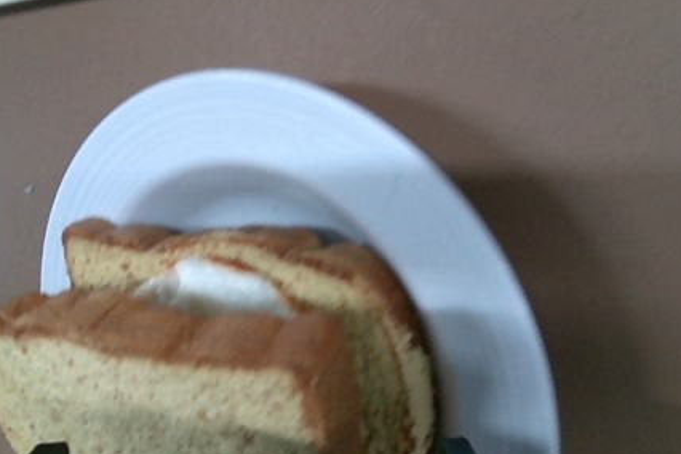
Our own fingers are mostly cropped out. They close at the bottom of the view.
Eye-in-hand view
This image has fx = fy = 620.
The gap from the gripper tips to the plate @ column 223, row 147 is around 9.8 cm.
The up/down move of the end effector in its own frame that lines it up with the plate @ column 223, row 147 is 7.9 cm up.
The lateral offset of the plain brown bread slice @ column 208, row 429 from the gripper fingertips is 1.3 cm left.
